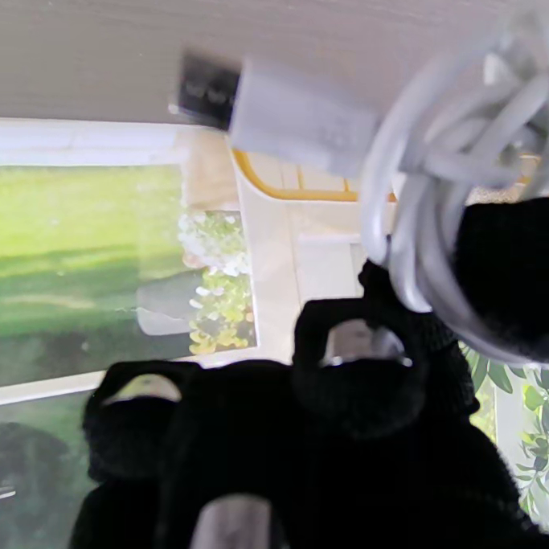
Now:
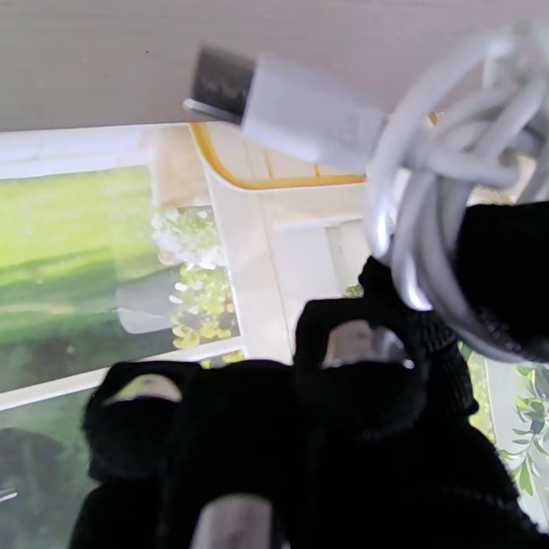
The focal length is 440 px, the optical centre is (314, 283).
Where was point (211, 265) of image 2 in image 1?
[234, 272]
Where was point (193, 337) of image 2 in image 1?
[209, 343]
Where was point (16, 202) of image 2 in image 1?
[44, 190]
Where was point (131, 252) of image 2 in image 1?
[156, 252]
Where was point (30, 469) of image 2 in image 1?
[31, 468]
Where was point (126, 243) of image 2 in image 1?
[151, 242]
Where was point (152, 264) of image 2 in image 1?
[176, 266]
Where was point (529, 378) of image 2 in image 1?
[536, 413]
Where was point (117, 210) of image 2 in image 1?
[145, 207]
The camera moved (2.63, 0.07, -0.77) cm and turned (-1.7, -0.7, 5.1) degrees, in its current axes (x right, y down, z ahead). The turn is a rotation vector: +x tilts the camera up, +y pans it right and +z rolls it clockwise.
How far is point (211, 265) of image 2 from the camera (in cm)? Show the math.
Same point in image 1: (234, 272)
Lens distortion: small
Corrected for the turn = (234, 272) rotated by (1.7, 0.7, -5.1) degrees = (238, 266)
Shift in x = 238 - 211 = 27 px
Pixels from centre = 238 - 314 = -76 px
Depth = (focal length * move right - pixels from centre * move ahead) / shift = (440 * 2.63 - (-76) * (-0.77)) / 27 = (1157.2 - 58.52) / 27 = 1098.68 / 27 = 40.7 cm
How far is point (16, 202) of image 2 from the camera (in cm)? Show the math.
Same point in image 1: (44, 190)
Lens distortion: small
Corrected for the turn = (44, 190) rotated by (1.7, 0.7, -5.1) degrees = (42, 201)
Shift in x = 42 - 16 = 26 px
Pixels from centre = 42 - 314 = -272 px
Depth = (focal length * move right - pixels from centre * move ahead) / shift = (440 * 2.63 - (-272) * (-0.77)) / 26 = (1157.2 - 209.44) / 26 = 947.76 / 26 = 36.5 cm
